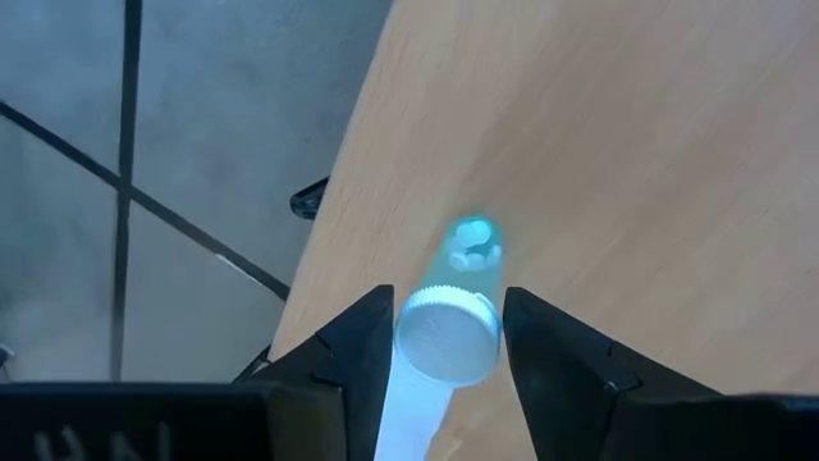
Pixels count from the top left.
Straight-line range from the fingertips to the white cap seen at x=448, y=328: 0.5 inches.
